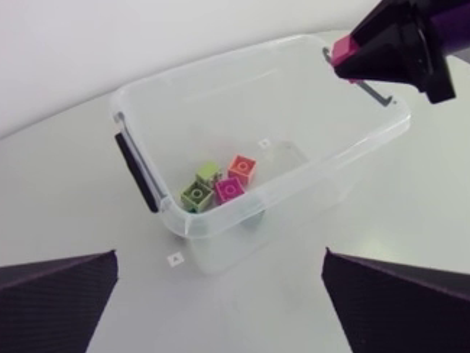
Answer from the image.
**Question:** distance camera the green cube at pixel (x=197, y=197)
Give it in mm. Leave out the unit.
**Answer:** 424

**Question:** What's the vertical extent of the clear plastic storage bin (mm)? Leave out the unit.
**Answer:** 176

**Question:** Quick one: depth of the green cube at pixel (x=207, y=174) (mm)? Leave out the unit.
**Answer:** 437

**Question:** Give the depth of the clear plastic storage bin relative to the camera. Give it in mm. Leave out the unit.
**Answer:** 463

